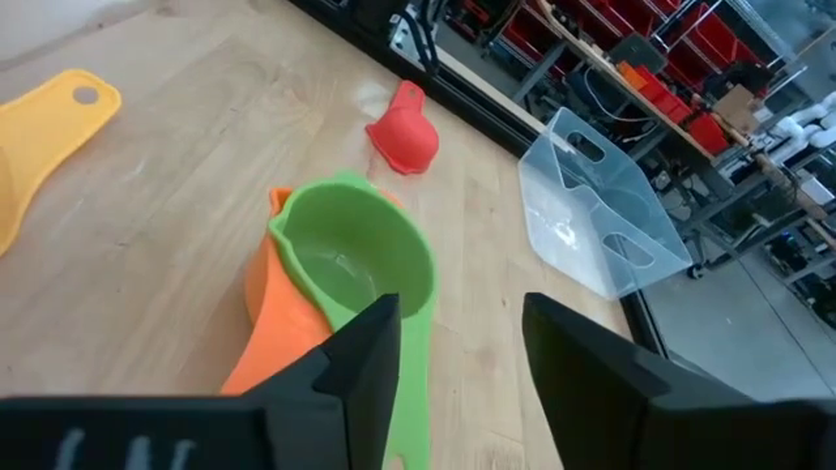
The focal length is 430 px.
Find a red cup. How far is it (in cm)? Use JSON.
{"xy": [402, 136], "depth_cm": 34.2}
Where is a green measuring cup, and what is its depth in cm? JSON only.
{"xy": [354, 263], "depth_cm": 22.6}
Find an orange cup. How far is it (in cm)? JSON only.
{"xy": [277, 328], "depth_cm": 13.7}
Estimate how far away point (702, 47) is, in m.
3.578
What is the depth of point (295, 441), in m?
0.042
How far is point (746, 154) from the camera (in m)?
2.745
